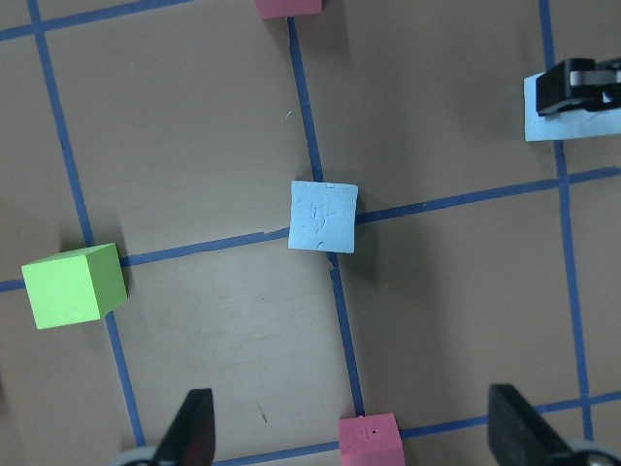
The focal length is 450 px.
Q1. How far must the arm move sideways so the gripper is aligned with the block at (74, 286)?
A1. 23.0 cm left

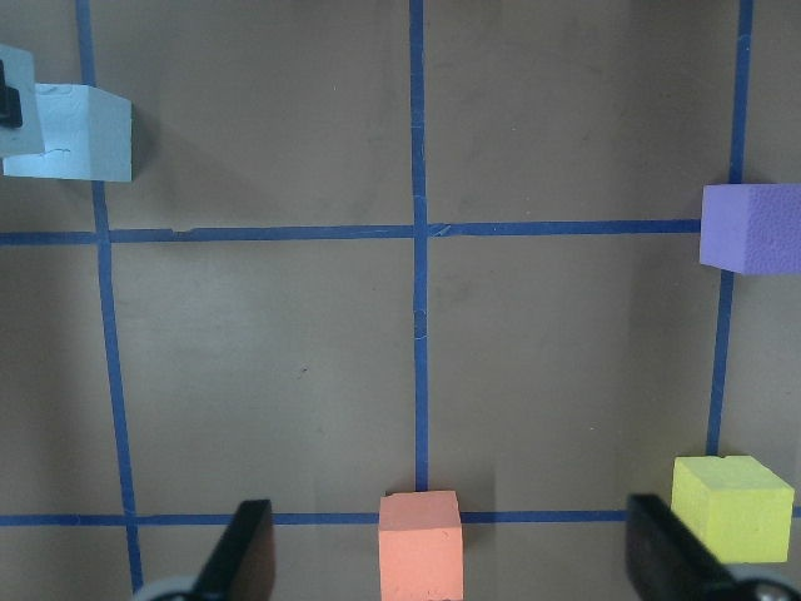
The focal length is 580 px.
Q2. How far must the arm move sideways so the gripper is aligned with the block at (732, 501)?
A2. 22.6 cm right

